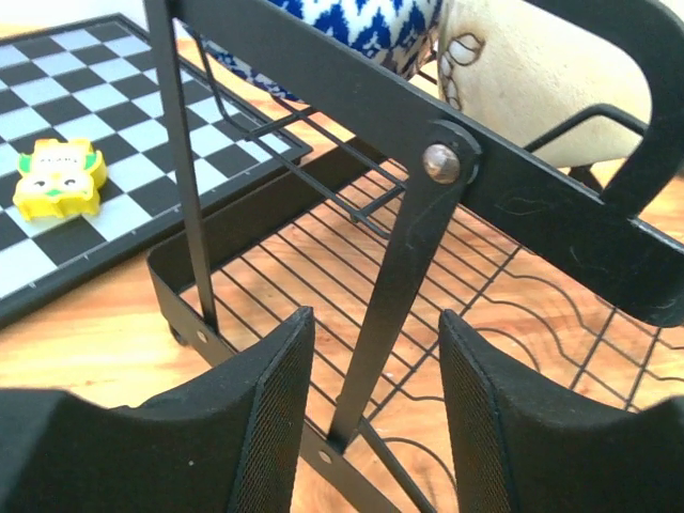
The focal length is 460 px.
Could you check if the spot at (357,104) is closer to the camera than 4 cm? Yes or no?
No

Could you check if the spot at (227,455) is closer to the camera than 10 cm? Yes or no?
Yes

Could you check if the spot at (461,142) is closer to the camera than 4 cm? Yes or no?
No

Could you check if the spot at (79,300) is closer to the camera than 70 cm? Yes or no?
Yes

